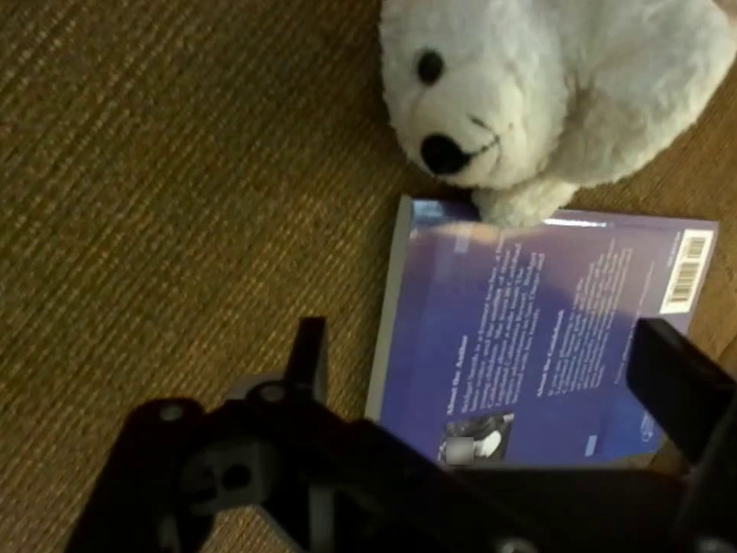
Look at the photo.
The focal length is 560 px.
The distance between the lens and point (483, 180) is 18.3 cm.
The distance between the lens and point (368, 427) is 9.7 cm.
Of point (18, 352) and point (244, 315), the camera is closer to point (18, 352).
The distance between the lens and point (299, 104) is 19.7 cm.
